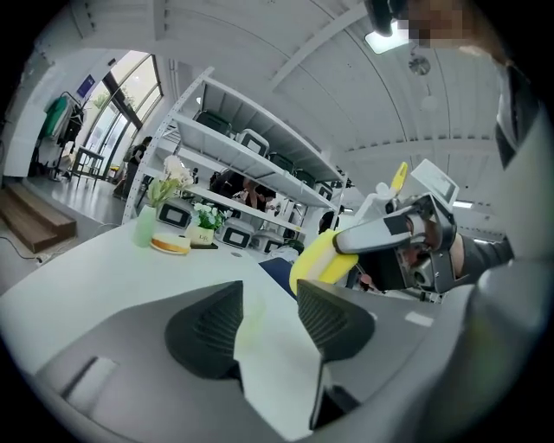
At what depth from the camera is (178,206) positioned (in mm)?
950

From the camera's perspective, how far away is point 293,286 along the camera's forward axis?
132mm

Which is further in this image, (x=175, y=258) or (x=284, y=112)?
(x=284, y=112)

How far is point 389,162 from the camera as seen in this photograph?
195.5 centimetres

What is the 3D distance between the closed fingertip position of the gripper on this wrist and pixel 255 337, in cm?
18.2

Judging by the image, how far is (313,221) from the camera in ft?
6.62

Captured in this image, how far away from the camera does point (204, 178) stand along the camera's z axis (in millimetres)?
4555

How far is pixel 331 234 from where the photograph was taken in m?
0.14

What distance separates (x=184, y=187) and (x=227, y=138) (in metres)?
0.67

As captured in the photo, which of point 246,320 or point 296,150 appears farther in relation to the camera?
point 296,150

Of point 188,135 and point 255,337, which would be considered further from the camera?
point 188,135

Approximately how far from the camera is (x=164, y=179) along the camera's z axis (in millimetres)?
304

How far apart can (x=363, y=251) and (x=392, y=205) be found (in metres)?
0.11

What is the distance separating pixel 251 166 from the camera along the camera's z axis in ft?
4.08

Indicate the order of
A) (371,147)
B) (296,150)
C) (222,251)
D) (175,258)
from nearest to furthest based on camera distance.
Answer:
(175,258)
(222,251)
(296,150)
(371,147)

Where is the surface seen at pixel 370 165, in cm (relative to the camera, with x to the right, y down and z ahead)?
(210.7, -118.6, 238.1)

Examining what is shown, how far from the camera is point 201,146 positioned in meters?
1.09

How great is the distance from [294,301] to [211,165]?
17.854ft

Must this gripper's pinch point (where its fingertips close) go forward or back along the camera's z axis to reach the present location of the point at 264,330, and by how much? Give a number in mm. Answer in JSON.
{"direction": "forward", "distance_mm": 102}

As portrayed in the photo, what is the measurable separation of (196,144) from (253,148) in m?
0.58

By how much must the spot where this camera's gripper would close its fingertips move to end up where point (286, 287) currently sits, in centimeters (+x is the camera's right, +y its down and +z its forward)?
(3.9, 22.4, 38.0)

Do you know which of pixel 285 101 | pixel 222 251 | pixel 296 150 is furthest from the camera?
pixel 285 101

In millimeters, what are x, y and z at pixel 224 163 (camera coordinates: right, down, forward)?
(-574, -651, 1385)

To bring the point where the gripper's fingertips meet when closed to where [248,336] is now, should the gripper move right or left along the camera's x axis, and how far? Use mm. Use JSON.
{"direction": "left", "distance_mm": 53}

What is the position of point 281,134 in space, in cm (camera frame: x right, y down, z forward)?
(7.6, -87.8, 120.9)

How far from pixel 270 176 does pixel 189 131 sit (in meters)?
0.84

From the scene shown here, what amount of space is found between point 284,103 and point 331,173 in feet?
4.30
